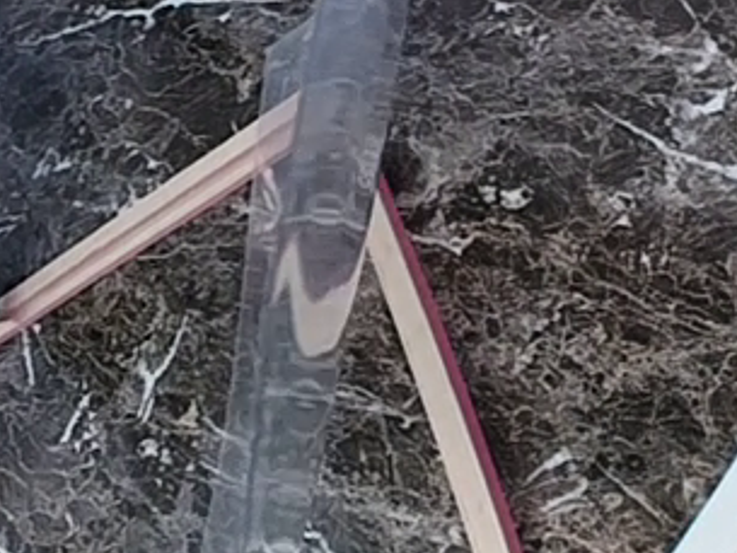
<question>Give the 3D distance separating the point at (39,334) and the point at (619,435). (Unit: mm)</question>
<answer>The distance from the point at (39,334) to the point at (619,435) is 393 mm.</answer>
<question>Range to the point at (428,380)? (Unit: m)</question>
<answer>In camera coordinates, the point at (428,380) has a depth of 0.390 m.</answer>
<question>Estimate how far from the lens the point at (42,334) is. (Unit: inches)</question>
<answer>Measured from the camera, the point at (42,334) is 21.6 in away.</answer>
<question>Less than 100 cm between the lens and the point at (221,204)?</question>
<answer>yes</answer>
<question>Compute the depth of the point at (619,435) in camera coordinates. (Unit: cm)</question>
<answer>The z-distance from the camera to the point at (619,435) is 35.3 cm.</answer>
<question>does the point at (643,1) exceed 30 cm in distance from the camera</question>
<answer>yes</answer>
